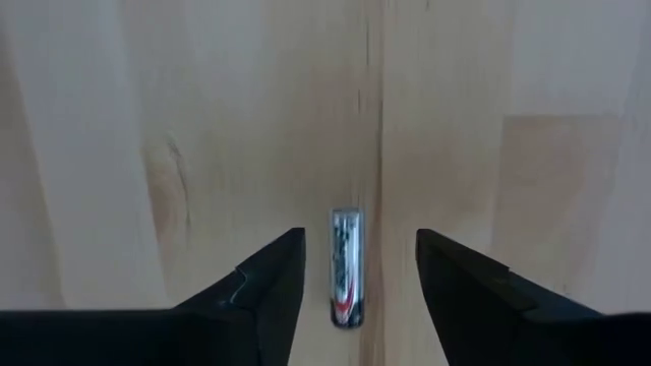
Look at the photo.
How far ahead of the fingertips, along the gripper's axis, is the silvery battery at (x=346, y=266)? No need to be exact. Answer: about 12 millimeters
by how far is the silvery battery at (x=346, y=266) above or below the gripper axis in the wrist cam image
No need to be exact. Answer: down: 18 millimeters
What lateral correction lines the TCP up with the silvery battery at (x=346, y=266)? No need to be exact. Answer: left: 4 millimeters
